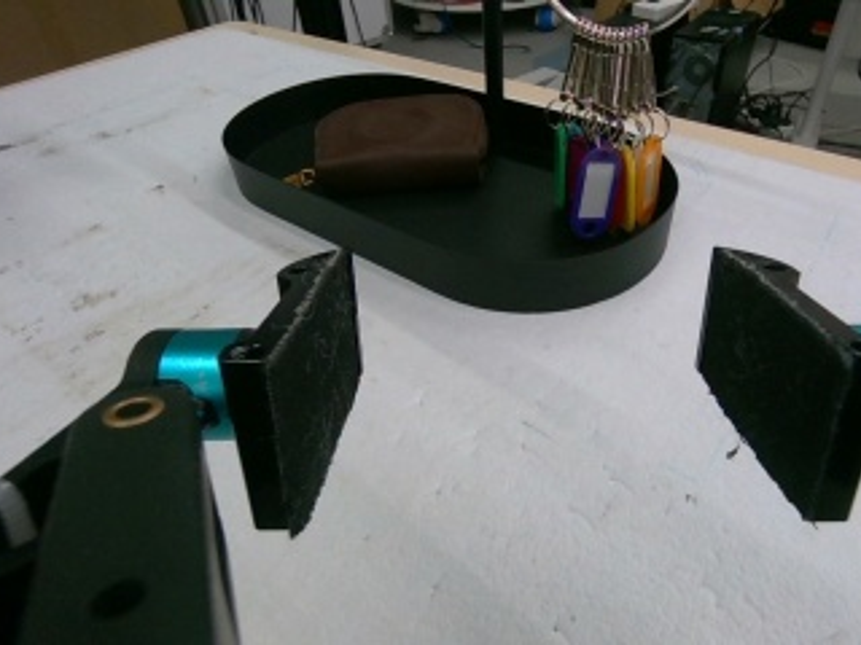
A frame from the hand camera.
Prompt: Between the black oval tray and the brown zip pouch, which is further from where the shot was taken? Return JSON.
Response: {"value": "brown zip pouch"}

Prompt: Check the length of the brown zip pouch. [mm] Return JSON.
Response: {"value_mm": 104}

